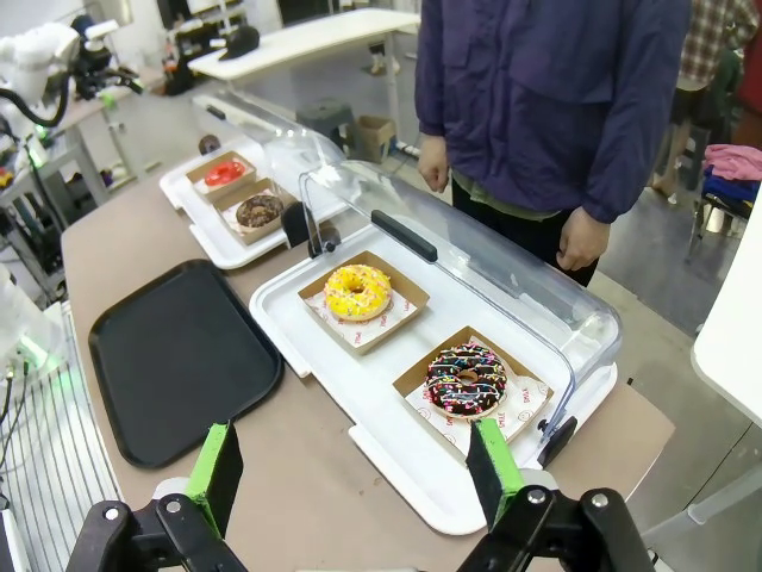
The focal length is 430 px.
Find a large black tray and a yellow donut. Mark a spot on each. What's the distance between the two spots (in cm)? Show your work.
Large black tray: at (183, 360), depth ≈ 58.7 cm
Yellow donut: at (358, 291), depth ≈ 61.0 cm
Difference in the image plane ≈ 27.9 cm
Depth difference = 61.0 - 58.7 = 2.3 cm
Distance = √(difference in the image plane² + depth difference²) = √(27.9² + 2.3²) = 28.0 cm
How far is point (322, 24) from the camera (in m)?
1.961
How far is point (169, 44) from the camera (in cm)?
337.1
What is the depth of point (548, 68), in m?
0.547
